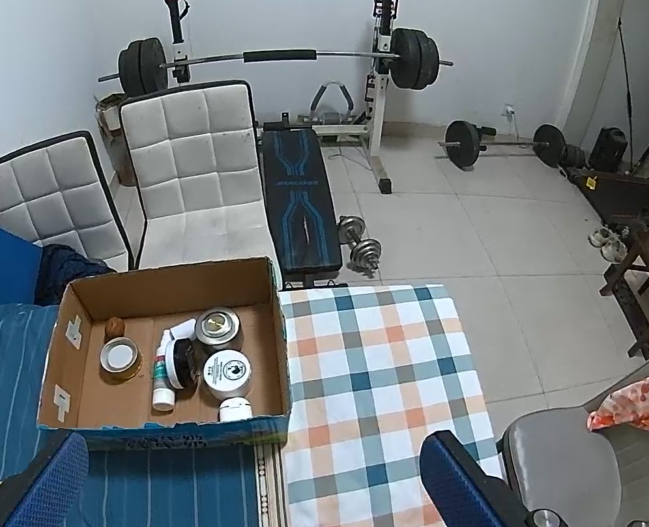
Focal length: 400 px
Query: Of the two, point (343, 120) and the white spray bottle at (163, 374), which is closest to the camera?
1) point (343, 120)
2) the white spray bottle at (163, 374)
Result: 2)
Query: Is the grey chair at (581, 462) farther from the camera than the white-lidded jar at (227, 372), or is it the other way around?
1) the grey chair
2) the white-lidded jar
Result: 1)
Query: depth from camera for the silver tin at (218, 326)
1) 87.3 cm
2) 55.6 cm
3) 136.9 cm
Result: 2)
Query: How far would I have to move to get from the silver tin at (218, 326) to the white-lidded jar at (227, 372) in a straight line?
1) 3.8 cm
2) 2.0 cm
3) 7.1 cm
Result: 3)
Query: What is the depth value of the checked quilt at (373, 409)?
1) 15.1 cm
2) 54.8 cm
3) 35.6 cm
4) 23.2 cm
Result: 2)
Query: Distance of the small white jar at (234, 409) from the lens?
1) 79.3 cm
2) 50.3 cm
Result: 2)
